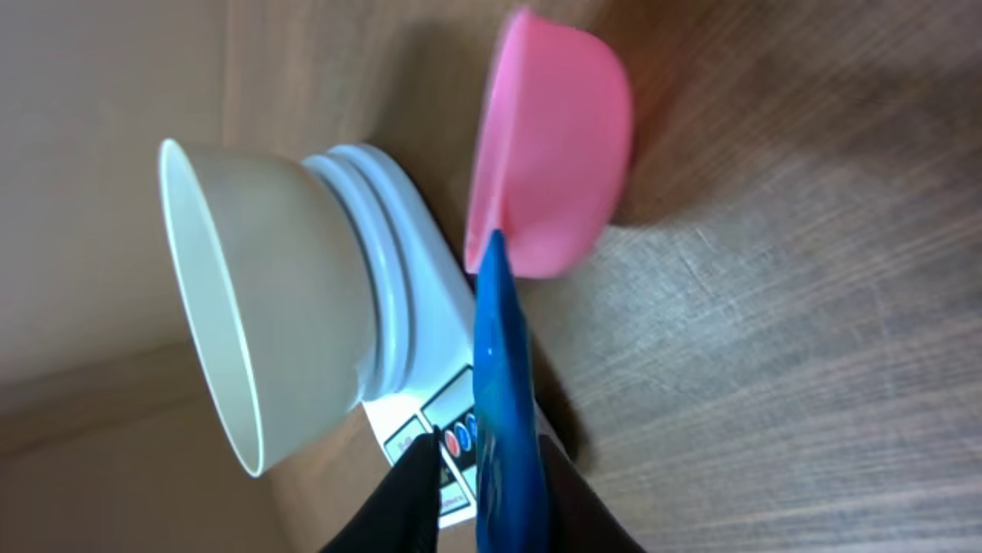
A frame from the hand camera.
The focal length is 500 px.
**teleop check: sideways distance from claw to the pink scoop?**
right by 1.8cm

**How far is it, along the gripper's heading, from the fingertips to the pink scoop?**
approx. 6.0cm

